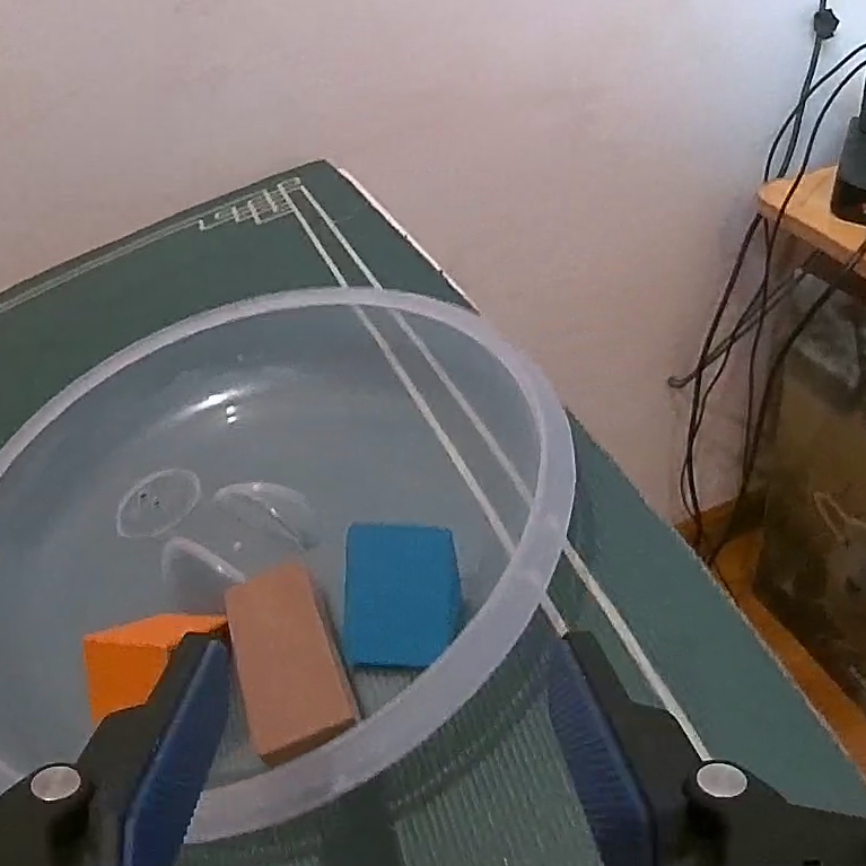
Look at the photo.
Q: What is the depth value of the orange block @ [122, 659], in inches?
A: 6.7 in
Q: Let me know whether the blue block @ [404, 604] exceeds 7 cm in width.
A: no
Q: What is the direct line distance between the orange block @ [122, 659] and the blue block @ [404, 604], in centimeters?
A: 7.8 cm
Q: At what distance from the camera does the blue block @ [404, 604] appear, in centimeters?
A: 18.1 cm
